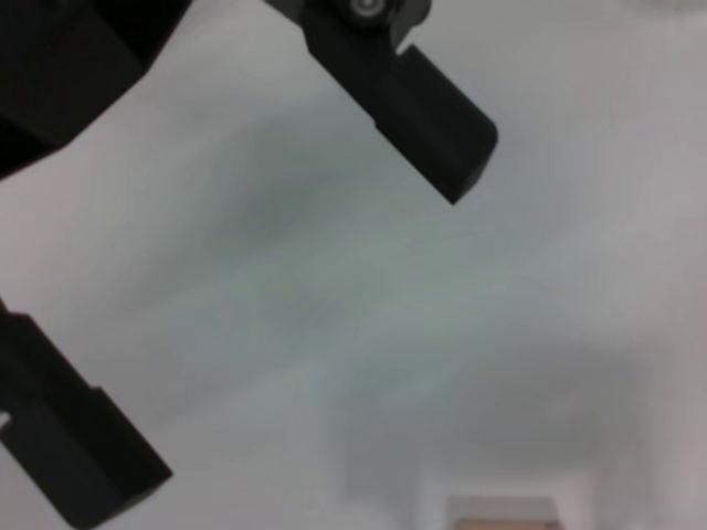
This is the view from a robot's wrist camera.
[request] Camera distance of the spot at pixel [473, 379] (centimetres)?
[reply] 21.2
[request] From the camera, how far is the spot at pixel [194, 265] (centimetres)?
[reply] 23.1
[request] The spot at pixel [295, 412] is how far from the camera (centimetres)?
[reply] 21.8
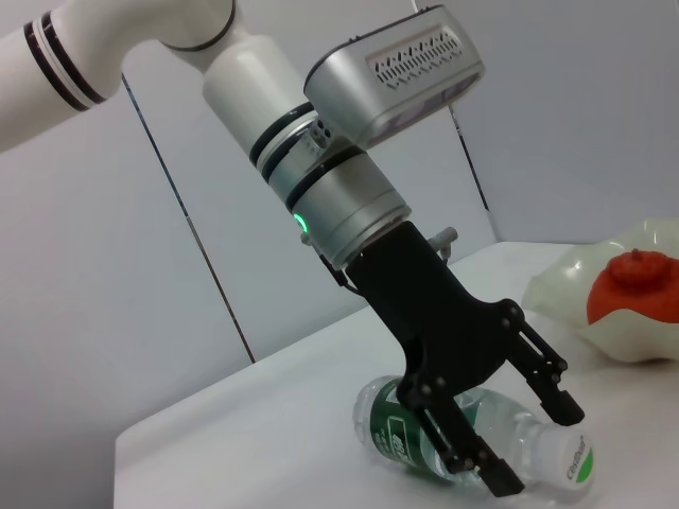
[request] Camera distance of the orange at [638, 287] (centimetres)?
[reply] 47.7
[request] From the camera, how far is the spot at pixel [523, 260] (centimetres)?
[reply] 83.6
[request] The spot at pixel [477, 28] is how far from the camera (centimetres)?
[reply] 79.8
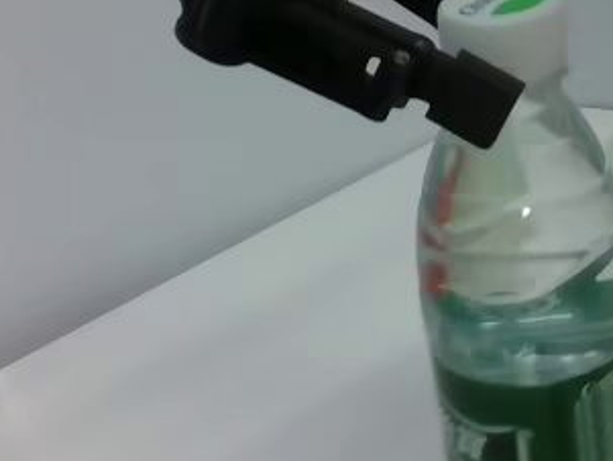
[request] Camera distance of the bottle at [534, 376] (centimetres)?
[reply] 33.5
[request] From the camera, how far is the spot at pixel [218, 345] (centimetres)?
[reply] 68.9
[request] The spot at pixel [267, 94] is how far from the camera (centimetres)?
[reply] 85.9
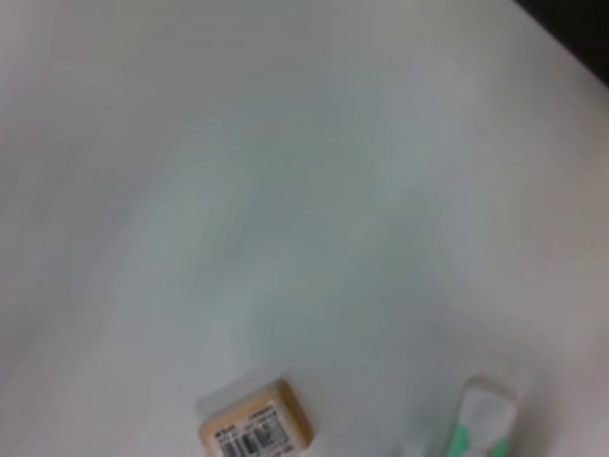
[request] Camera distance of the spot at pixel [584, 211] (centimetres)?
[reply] 17.6
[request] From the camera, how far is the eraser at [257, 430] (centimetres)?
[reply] 18.7
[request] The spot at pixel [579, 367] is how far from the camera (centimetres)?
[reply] 17.7
